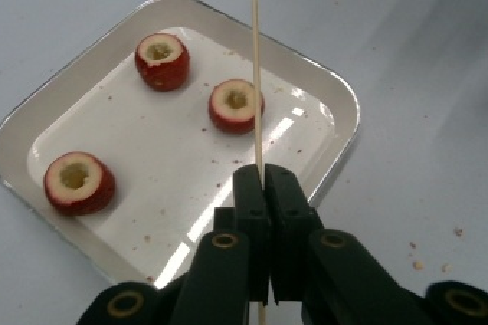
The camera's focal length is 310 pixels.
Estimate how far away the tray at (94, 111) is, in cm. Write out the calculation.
Actual size ≈ 15.0 cm
Edge pixels: (59, 234), (247, 26)
Size in the image = sqrt((247 - 59)^2 + (234 - 26)^2) = 280 px
Depth = focal length * actual size / size in the image = 310 * 15.0 / 280 = 16.6 cm
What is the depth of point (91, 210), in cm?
14.6
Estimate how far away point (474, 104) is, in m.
0.184
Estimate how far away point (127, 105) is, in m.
0.181
